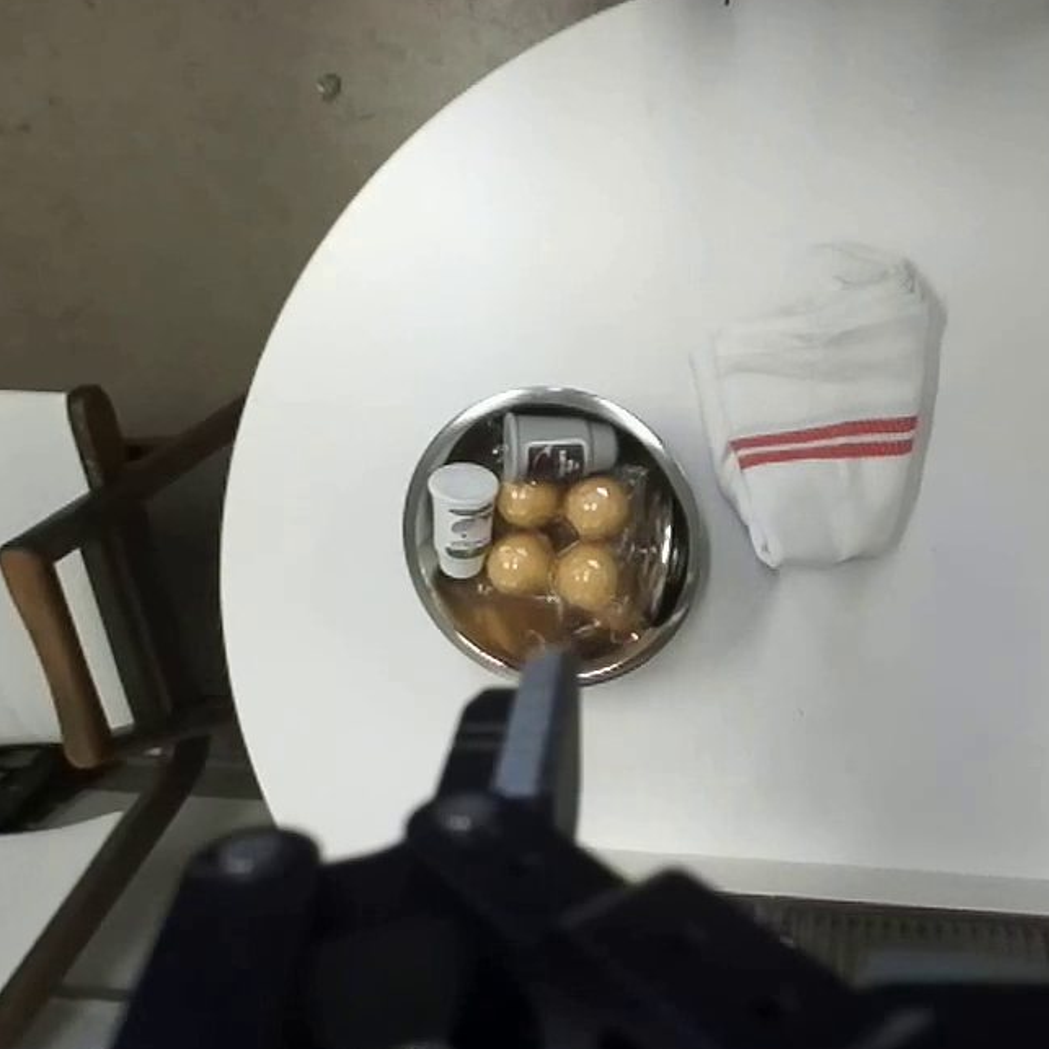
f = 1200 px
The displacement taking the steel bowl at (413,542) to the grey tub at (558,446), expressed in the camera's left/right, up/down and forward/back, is 10.6 cm to the right, 6.4 cm up and 3.5 cm back.
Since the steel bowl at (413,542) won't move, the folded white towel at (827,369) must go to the left in the image to meet it.
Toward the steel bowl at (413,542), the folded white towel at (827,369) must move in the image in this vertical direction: down.
